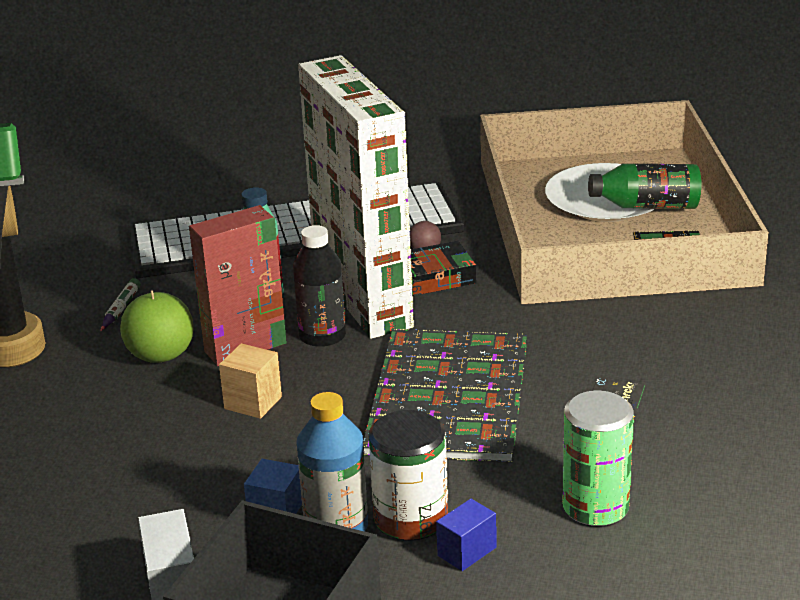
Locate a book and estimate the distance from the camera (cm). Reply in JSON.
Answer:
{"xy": [456, 388], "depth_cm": 170.4}

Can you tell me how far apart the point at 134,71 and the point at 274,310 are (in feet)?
3.029

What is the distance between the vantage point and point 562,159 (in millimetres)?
2209

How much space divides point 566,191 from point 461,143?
0.237m

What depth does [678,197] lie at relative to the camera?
198.7cm

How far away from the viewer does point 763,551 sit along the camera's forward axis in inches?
57.78

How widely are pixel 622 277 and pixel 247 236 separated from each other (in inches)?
18.38

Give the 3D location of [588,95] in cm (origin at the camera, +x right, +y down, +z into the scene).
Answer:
(29.6, -32.1, 240.8)

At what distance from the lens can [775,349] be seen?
176.7 cm

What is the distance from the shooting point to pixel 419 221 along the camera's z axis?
2.034 metres

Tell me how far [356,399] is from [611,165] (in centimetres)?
62.2

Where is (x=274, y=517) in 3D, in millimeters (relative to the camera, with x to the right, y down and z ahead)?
(-117, 203, 1428)

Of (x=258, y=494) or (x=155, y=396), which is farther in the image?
(x=155, y=396)

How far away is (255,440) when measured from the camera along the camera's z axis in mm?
1656

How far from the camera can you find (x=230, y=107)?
242.4 cm

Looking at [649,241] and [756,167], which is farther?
[756,167]

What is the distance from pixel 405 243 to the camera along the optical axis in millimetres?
1777

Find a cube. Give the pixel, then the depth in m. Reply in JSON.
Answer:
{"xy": [274, 486], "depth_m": 1.514}

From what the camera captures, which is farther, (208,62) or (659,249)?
(208,62)
